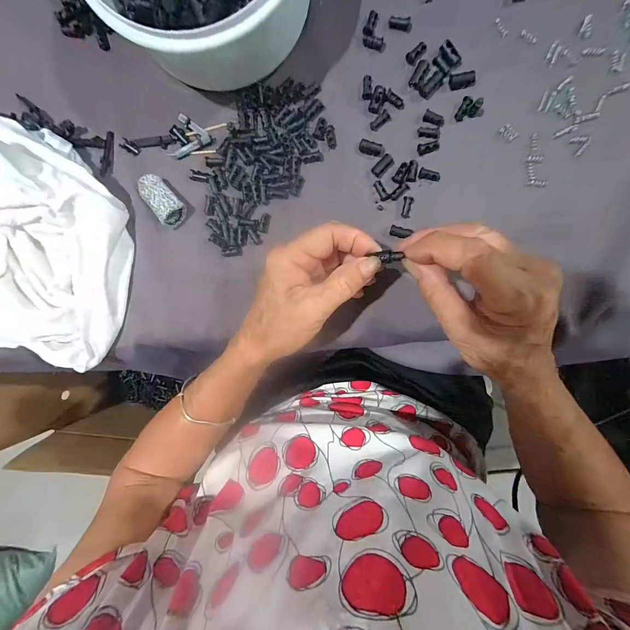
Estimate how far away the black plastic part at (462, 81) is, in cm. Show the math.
Edge pixels: (448, 83), (476, 77)
Physical size ≈ 2.3 cm
Size in pixels = √((476 − 448)² + (83 − 77)²) = 29 px
Focal length ≈ 310 px
Distance from the camera = focal length × physical size ÷ size in pixels = 310 × 2.3 ÷ 29 = 24.6 cm
